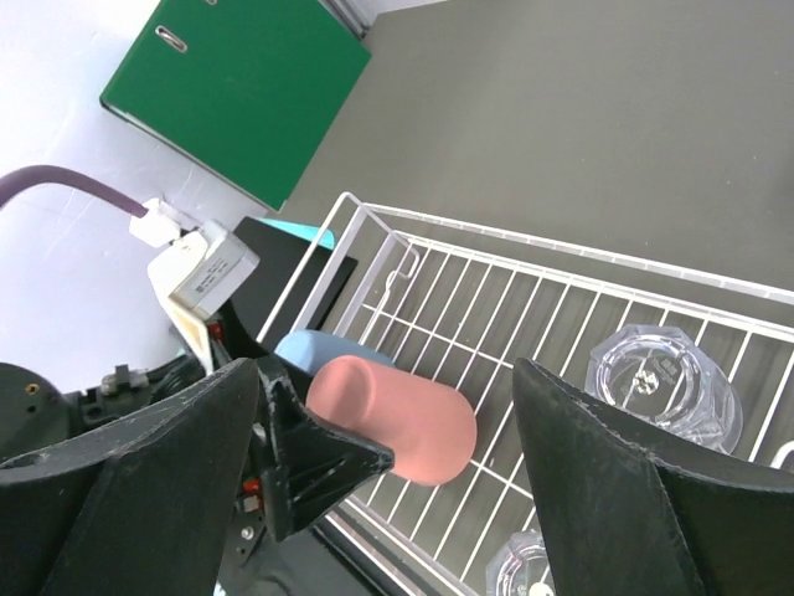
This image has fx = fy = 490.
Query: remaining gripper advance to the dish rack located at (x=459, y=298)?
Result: About 256 mm
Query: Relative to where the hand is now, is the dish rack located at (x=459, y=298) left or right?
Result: Right
